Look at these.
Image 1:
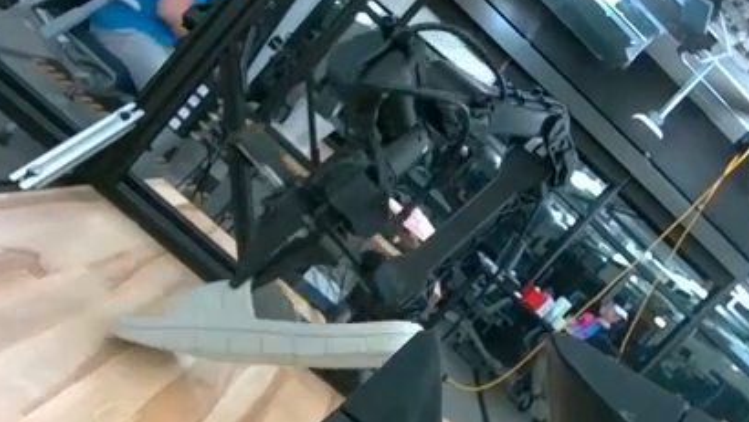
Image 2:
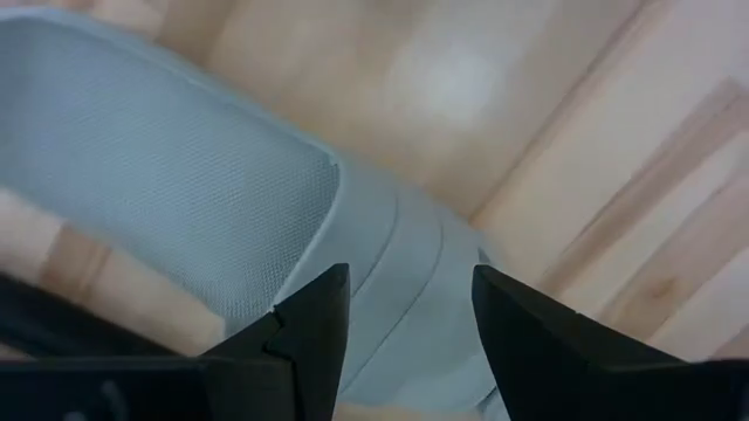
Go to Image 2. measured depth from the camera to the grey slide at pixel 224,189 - 15.8 cm
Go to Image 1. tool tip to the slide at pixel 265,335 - 37.9 cm
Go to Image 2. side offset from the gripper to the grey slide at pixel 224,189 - left by 7.5 cm
